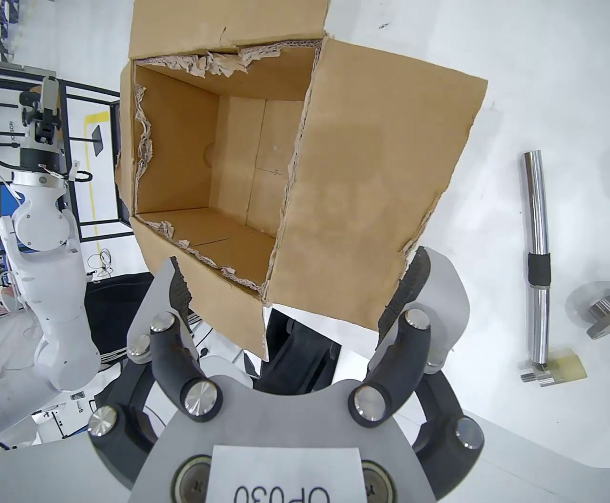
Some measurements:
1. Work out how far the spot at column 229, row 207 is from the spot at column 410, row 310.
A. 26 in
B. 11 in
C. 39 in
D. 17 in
D.
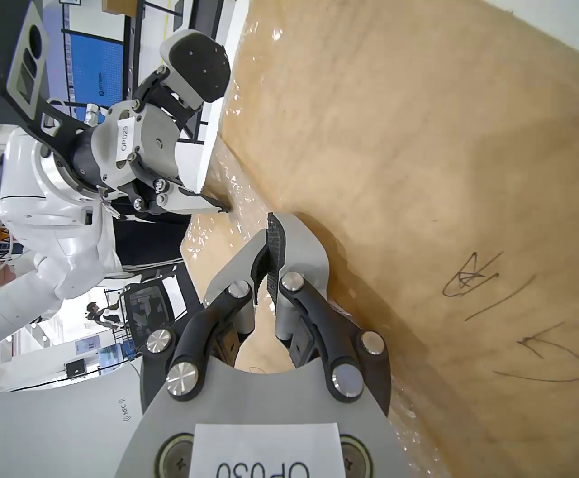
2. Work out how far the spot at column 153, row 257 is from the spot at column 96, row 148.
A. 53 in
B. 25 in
B.
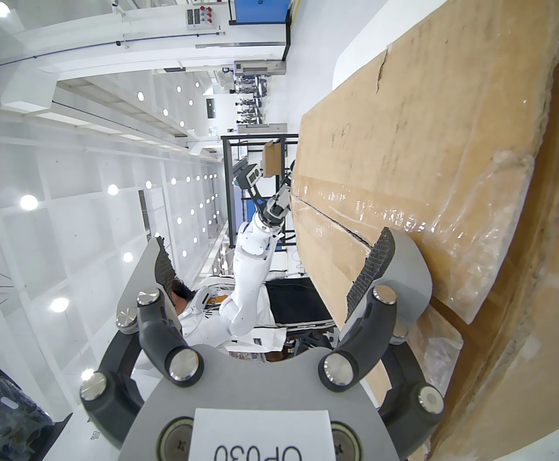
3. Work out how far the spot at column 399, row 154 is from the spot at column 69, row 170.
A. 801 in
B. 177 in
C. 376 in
B.
